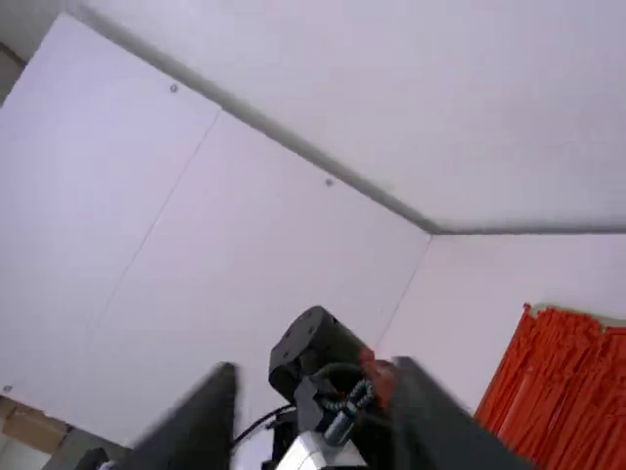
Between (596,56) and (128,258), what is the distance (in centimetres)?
85.5

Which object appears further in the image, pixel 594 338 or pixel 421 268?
pixel 421 268

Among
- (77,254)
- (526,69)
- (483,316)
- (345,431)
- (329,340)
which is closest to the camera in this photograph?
(345,431)

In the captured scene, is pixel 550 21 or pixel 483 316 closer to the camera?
pixel 550 21

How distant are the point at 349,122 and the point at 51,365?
2.631 ft

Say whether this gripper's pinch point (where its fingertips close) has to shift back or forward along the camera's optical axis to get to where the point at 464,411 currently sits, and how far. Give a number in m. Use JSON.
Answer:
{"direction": "back", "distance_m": 0.029}

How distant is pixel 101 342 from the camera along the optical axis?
832mm

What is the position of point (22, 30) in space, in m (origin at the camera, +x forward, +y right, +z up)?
(1.229, -0.943, 0.673)

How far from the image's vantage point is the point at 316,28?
507 mm

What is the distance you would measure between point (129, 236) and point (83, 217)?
0.338 ft

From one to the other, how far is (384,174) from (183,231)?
46.9cm

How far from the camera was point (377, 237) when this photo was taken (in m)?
0.961

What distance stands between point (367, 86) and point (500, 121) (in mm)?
196

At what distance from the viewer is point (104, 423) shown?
835mm

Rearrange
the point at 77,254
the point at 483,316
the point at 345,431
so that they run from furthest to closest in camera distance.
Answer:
the point at 77,254 > the point at 483,316 > the point at 345,431

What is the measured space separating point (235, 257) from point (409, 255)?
0.432 meters

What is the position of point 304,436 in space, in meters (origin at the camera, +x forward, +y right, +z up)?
(0.202, -0.005, -0.104)

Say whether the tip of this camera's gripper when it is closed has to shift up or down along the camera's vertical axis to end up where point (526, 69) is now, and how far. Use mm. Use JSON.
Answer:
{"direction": "up", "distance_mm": 204}

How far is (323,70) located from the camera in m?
0.588

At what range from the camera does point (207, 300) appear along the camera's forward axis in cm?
87.7

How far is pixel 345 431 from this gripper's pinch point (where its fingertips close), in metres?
0.127

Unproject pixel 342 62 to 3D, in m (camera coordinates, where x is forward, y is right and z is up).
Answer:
(0.542, 0.040, 0.252)

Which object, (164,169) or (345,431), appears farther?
(164,169)

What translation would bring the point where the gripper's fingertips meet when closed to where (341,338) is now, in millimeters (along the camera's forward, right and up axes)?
(197, 20, -40)

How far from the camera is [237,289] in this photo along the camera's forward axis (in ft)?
2.923

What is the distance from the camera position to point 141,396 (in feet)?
2.788

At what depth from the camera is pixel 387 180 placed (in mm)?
877
